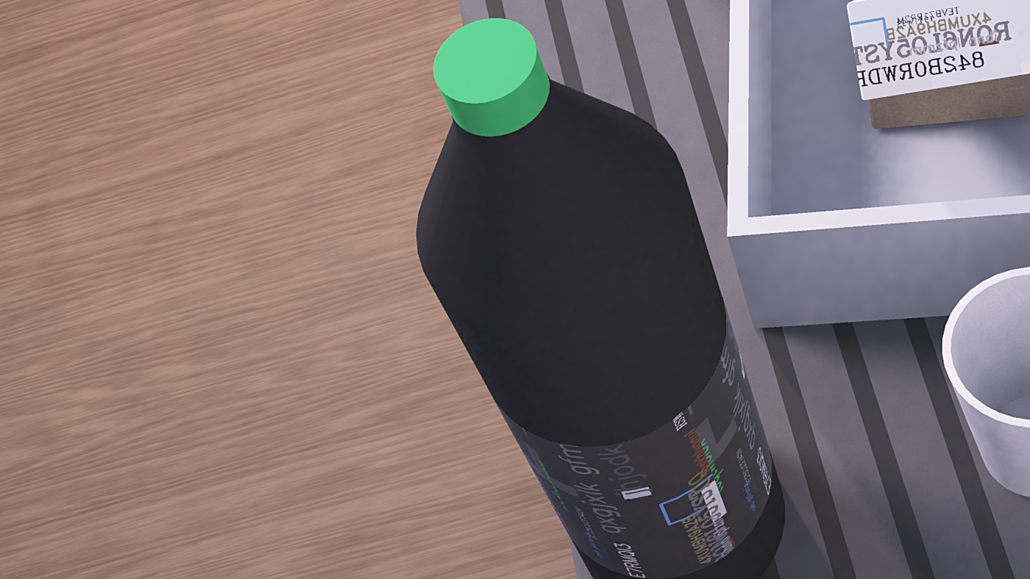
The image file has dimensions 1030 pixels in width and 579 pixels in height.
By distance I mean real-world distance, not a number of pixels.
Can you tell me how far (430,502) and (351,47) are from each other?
0.49 meters

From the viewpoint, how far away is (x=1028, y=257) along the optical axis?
30.08 inches

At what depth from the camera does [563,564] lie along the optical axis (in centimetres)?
145.9

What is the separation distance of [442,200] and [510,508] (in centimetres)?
94.3

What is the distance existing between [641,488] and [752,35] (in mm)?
250

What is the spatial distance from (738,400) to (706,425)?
24 mm

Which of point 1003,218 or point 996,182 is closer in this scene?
point 1003,218

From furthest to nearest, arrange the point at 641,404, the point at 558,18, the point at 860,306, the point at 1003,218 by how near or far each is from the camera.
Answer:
the point at 558,18
the point at 860,306
the point at 1003,218
the point at 641,404

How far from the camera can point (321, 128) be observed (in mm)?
1750

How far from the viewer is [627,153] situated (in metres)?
0.57

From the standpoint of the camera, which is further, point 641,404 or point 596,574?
point 596,574

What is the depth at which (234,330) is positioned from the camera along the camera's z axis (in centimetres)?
165.4

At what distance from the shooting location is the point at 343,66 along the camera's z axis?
1783 mm

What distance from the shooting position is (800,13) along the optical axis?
2.976 feet

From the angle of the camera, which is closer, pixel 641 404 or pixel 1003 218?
pixel 641 404

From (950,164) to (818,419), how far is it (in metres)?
0.14

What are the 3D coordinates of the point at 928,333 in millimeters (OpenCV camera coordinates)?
(176, 19, 805)

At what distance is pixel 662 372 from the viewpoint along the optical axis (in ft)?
2.01

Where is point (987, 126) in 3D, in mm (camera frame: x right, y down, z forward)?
(211, -73, 848)

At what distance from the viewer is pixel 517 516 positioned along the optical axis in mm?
1490

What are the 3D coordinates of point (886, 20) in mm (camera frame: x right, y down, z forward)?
(144, -104, 733)

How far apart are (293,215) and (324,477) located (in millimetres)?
270

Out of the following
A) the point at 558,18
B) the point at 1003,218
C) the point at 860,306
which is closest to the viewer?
the point at 1003,218
